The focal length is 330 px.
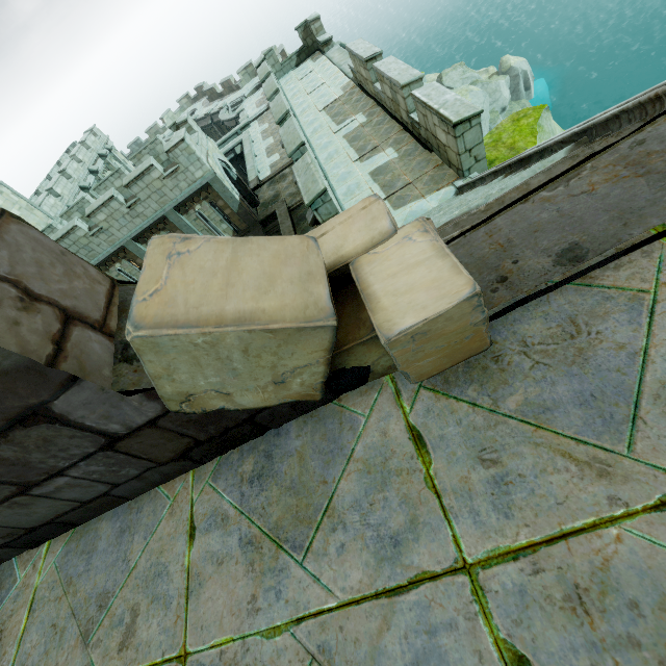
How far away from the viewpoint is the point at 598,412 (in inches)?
43.8

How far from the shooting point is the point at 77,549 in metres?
1.95

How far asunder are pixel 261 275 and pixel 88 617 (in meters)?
1.95

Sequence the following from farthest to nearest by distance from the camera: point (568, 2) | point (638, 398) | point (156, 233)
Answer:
point (568, 2)
point (156, 233)
point (638, 398)

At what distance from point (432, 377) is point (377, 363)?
0.24 metres

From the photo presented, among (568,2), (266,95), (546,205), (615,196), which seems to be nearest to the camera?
(615,196)

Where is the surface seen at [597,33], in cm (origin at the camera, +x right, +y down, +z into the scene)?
(3852, -4352, 4844)

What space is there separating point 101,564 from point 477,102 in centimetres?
4305

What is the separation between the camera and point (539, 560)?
3.28 feet

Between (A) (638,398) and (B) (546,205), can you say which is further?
(B) (546,205)

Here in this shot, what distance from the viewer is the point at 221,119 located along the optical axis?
37.7 m

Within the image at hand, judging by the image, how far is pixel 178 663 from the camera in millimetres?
1349

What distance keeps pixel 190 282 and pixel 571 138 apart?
4.15m

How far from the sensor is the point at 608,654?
0.85 meters

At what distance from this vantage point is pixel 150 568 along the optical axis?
1.64 m

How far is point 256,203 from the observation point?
22.5 meters

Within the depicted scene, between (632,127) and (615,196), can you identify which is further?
(632,127)

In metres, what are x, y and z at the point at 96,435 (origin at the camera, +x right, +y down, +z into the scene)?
(-0.99, 0.43, 1.39)

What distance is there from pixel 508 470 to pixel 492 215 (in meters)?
1.33

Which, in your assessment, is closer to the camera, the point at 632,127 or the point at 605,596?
the point at 605,596

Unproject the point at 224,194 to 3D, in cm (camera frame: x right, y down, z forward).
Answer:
(-601, -768, 1841)

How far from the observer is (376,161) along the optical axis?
9.89 metres

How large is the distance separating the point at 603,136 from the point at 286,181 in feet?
72.2
